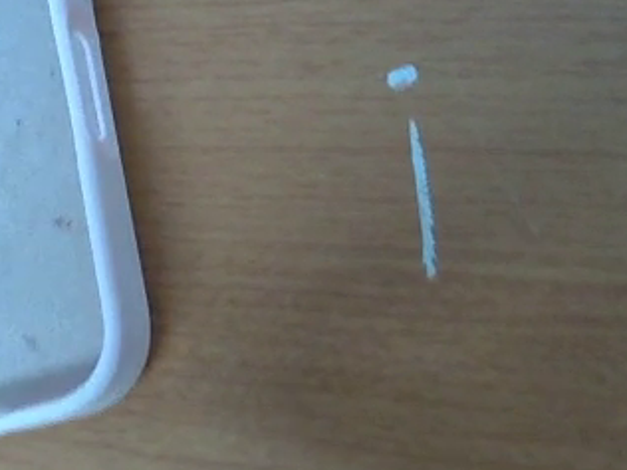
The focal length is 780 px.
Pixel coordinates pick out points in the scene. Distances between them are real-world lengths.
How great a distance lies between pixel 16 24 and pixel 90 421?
7.4 centimetres

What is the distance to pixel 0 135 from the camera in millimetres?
139

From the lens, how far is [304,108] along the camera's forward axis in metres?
0.127

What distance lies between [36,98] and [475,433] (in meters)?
0.094

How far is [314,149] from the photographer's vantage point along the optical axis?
126mm

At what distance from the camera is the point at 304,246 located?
12.4 cm

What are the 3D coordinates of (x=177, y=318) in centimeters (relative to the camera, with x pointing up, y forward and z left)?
(-1.4, 12.8, 2.3)

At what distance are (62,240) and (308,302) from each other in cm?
4.5

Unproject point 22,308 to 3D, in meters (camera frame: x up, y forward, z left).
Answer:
(-0.013, 0.133, 0.051)

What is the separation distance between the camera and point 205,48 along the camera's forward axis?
134 millimetres

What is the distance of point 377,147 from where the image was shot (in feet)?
0.404

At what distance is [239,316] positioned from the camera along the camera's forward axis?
0.411 ft

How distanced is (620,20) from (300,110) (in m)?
0.047

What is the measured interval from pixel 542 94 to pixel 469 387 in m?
0.044

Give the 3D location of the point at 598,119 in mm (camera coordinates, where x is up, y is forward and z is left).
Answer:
(16, 116, -39)

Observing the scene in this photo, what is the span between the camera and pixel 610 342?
11.1 cm

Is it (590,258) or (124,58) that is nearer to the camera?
(590,258)

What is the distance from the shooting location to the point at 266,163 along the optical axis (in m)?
0.128

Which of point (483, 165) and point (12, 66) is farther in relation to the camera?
point (12, 66)

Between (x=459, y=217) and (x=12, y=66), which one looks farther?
(x=12, y=66)

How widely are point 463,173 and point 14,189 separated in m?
0.078
